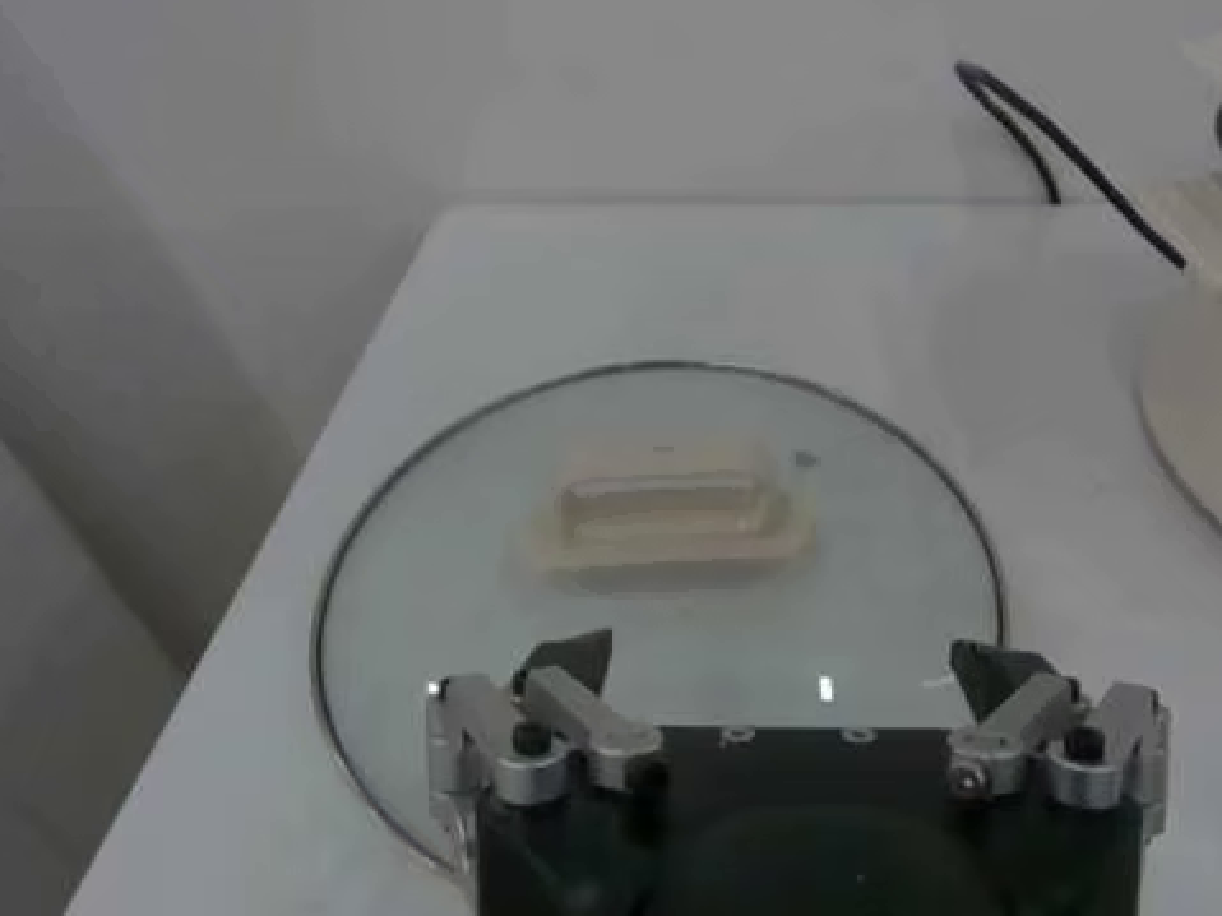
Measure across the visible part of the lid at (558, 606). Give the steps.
True span ≈ 27.0 cm
Edges: (313, 675), (962, 495)
Span in the image = sqrt((962 - 313)^2 + (675 - 495)^2) = 673 px
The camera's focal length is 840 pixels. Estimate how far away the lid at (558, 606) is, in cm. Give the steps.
Depth = focal length * true span / span in the image = 840 * 27.0 / 673 = 33.7 cm
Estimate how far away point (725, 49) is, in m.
0.52
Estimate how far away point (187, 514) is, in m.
0.70
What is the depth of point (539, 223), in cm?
55.9
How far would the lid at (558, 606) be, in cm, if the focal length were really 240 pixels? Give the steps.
Depth = focal length * true span / span in the image = 240 * 27.0 / 673 = 9.6 cm
